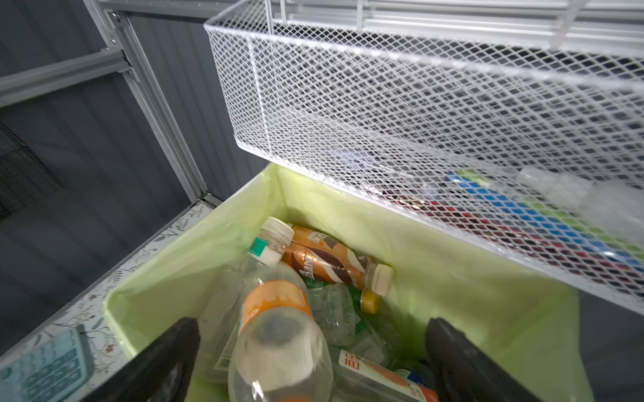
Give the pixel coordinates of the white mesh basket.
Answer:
[389, 101]

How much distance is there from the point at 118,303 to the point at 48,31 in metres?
0.514

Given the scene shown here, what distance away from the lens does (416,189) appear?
0.184m

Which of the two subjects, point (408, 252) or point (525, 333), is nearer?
point (525, 333)

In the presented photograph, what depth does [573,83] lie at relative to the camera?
0.094m

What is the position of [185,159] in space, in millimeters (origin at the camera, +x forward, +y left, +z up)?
(654, 390, 110)

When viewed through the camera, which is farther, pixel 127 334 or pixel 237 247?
pixel 237 247

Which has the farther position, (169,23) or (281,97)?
(169,23)

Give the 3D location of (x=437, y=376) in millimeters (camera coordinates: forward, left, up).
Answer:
(91, -43, -62)

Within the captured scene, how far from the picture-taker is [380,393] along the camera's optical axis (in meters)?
0.206

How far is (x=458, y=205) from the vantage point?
17.3 centimetres

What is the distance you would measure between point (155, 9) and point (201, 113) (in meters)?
0.177

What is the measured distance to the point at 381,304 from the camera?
0.332 m

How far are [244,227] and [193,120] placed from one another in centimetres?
39.5

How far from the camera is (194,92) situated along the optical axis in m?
0.460

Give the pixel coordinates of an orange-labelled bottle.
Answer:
(277, 340)

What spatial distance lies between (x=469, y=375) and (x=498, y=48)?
0.209 meters

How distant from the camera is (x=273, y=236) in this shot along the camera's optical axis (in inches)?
11.54

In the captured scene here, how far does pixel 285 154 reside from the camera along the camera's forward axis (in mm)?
223
